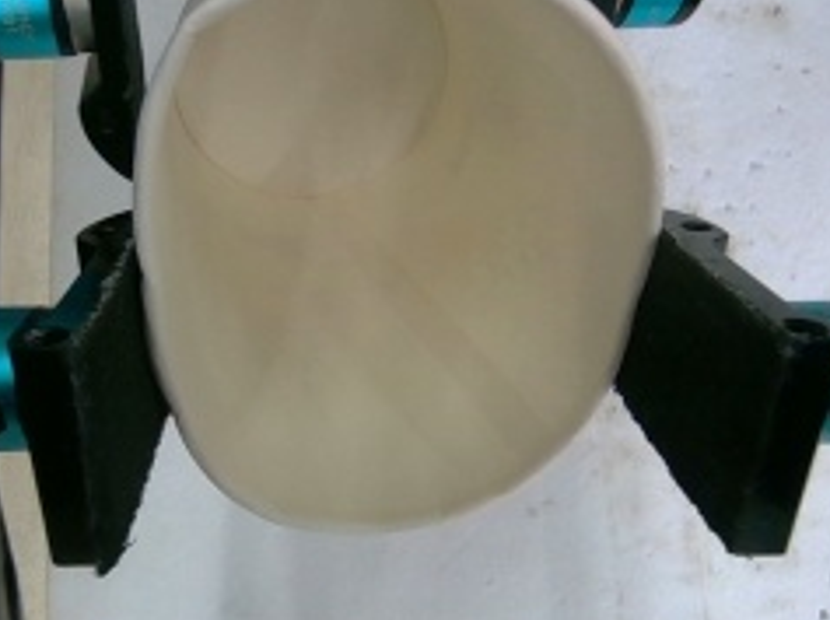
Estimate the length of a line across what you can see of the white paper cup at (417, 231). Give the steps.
Real span ≈ 6.2 cm
Endpoints: (138, 231), (656, 231)
Span in the image = 656 - 138 = 518 px
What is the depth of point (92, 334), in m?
0.075
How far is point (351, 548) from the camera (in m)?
0.189
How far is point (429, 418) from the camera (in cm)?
10.6
